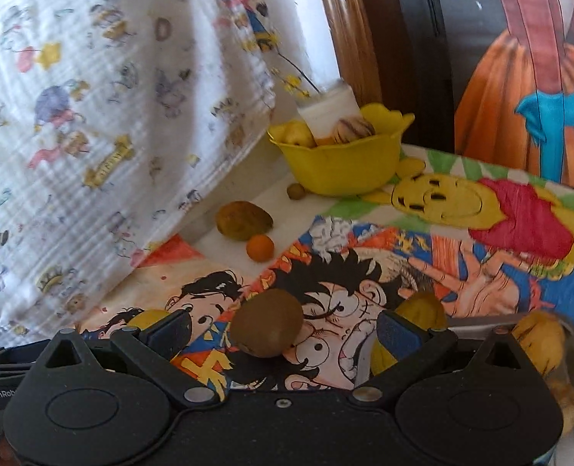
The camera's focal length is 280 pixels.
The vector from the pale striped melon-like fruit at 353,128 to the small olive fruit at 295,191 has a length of 14.7 centimetres.
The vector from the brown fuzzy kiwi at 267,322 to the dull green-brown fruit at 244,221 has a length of 17.2 centimetres.
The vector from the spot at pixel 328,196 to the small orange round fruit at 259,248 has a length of 15.3 centimetres.
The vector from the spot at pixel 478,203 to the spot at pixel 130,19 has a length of 49.0 centimetres.
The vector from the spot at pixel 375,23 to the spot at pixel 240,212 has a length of 41.9 centimetres.
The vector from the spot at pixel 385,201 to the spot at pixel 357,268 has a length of 13.9 centimetres.
